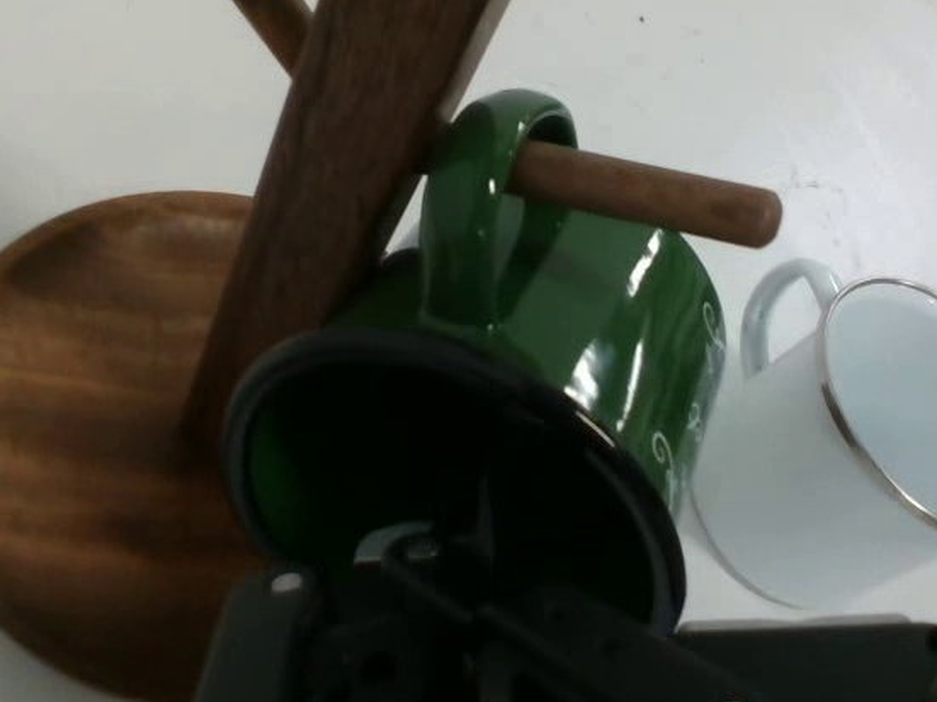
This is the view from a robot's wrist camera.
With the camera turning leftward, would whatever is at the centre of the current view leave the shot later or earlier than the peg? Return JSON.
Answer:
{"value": "later"}
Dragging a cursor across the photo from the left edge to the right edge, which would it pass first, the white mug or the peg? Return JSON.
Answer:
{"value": "the peg"}
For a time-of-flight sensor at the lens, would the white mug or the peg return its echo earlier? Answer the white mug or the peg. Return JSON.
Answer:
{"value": "the peg"}
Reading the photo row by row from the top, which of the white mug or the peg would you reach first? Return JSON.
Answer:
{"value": "the peg"}
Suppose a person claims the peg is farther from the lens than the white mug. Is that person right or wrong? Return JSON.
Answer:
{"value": "wrong"}
